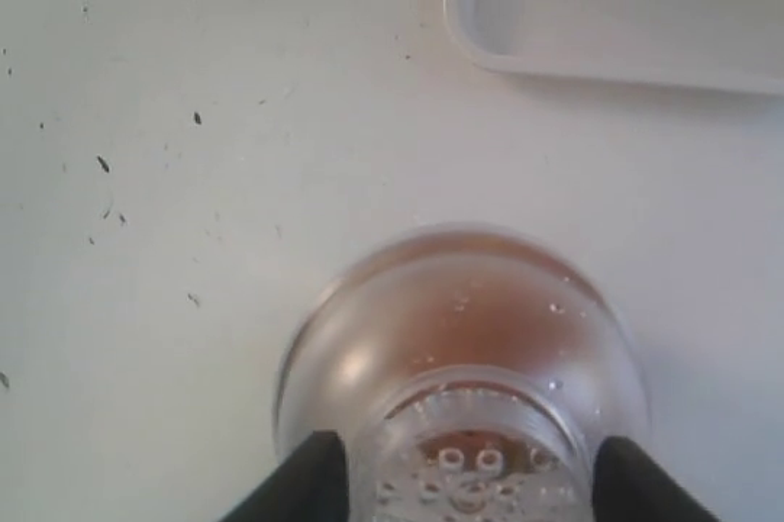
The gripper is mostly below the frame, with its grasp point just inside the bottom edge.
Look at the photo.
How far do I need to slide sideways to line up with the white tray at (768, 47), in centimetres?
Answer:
It comes to 13.1 centimetres to the right.
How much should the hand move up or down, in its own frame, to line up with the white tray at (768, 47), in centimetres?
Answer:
It's 7.4 centimetres up.
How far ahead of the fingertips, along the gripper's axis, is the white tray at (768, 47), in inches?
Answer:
Something like 8.8 inches.
